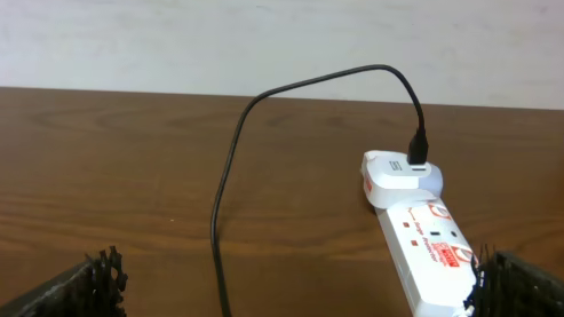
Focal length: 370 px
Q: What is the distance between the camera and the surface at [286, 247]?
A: 32.6 cm
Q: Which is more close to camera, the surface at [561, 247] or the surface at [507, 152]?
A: The surface at [561, 247]
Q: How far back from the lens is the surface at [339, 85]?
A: 60.7 cm
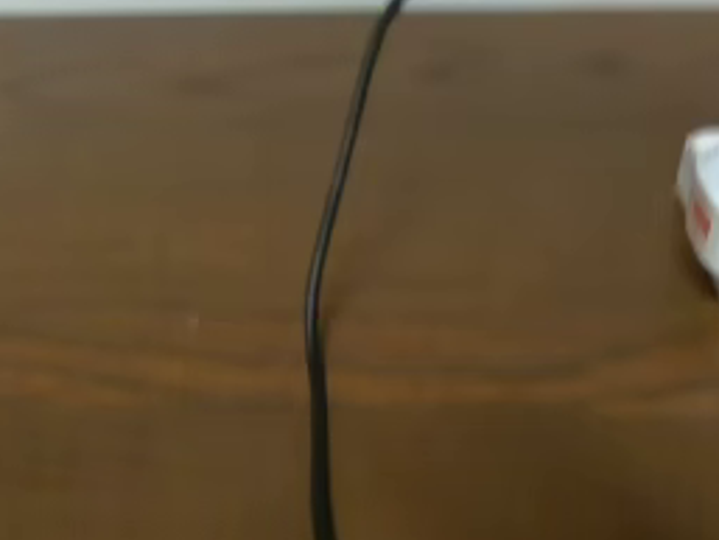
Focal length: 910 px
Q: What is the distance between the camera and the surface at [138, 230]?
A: 39.6 cm
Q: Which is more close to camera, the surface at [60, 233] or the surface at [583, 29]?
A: The surface at [60, 233]
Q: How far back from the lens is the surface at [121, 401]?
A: 31.3 cm
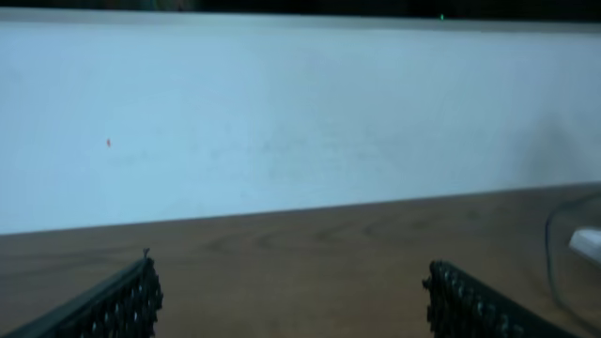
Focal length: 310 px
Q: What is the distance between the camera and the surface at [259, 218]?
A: 62.9 cm
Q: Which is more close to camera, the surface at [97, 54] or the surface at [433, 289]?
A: The surface at [433, 289]
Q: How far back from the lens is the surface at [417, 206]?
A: 69.2 cm
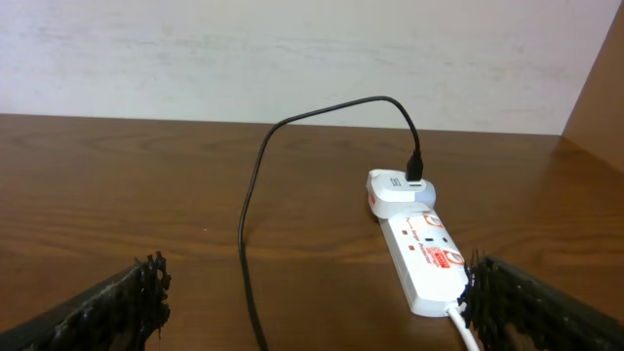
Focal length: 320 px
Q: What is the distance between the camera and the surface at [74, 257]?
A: 30.6 cm
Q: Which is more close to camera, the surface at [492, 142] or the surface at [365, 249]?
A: The surface at [365, 249]
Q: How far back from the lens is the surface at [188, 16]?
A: 51.4 cm
